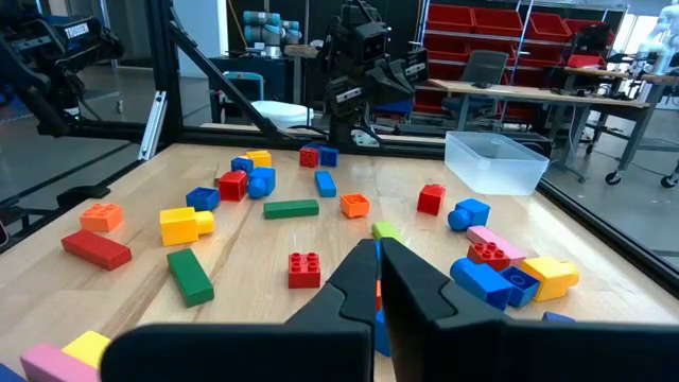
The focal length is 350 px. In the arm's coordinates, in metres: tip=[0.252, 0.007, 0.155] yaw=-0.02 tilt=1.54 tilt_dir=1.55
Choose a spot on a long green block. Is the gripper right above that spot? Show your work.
Long green block: pixel (192, 279)
Spot straight below the gripper: below the image
Offset right in the image ≈ -0.143 m
Offset up in the image ≈ 0.167 m
Image right, in the arm's axes = (cos(yaw), sin(yaw)) = (cos(-0.02), sin(-0.02)) = (1.000, -0.020)
Image up, in the arm's axes = (-sin(yaw), cos(yaw)) = (0.020, 1.000)
Move = offset right × image right + offset up × image up = -0.143 × (1.000, -0.020) + 0.167 × (0.020, 1.000) = (-0.140, 0.170) m
Target = tip + move = (0.252, 0.007) + (-0.140, 0.170) = (0.112, 0.177) m
Length of the move = √((-0.140)² + 0.170²) = 0.220 m
Lined up (within 0.02 m)? 0.220 ≥ 0.02, so no
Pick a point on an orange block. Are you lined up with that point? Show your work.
Orange block: pixel (102, 218)
Spot straight below the gripper: below the image
Offset right in the image ≈ -0.282 m
Offset up in the image ≈ 0.256 m
Image right, in the arm's axes = (cos(yaw), sin(yaw)) = (cos(-0.02), sin(-0.02)) = (1.000, -0.020)
Image up, in the arm's axes = (-sin(yaw), cos(yaw)) = (0.020, 1.000)
Move = offset right × image right + offset up × image up = -0.282 × (1.000, -0.020) + 0.256 × (0.020, 1.000) = (-0.277, 0.262) m
Target = tip + move = (0.252, 0.007) + (-0.277, 0.262) = (-0.025, 0.269) m
Length of the move = √((-0.277)² + 0.262²) = 0.381 m
Lined up (within 0.02 m)? 0.381 ≥ 0.02, so no
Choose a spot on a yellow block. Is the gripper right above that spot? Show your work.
Yellow block: pixel (557, 274)
Spot straight below the gripper: below the image
Offset right in the image ≈ 0.211 m
Offset up in the image ≈ 0.193 m
Image right, in the arm's axes = (cos(yaw), sin(yaw)) = (cos(-0.02), sin(-0.02)) = (1.000, -0.020)
Image up, in the arm's axes = (-sin(yaw), cos(yaw)) = (0.020, 1.000)
Move = offset right × image right + offset up × image up = 0.211 × (1.000, -0.020) + 0.193 × (0.020, 1.000) = (0.215, 0.189) m
Target = tip + move = (0.252, 0.007) + (0.215, 0.189) = (0.467, 0.196) m
Length of the move = √(0.215² + 0.189²) = 0.286 m
Lined up (within 0.02 m)? 0.286 ≥ 0.02, so no
